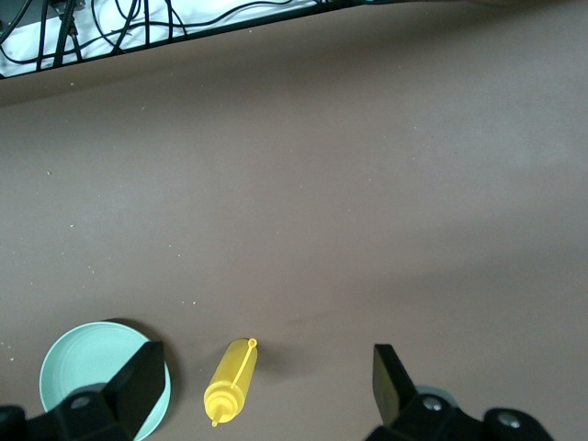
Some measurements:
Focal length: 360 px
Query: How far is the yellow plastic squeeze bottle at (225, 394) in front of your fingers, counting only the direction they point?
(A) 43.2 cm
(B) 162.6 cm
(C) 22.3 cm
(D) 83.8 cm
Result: C
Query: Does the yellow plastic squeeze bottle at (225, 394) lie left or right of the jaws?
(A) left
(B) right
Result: A
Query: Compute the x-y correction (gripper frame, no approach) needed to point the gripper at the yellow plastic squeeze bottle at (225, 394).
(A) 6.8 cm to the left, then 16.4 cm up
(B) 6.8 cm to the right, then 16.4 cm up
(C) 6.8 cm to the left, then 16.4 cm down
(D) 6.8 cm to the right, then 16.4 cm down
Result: C
